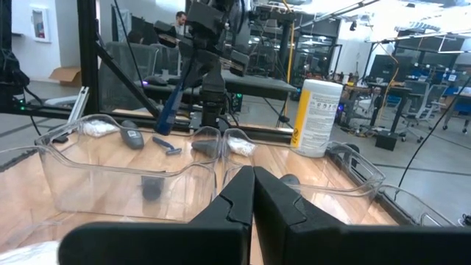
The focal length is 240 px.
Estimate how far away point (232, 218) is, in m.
0.06
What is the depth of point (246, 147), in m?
0.65
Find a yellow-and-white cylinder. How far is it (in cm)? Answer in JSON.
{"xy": [321, 93], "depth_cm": 64.1}
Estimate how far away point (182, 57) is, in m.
0.42
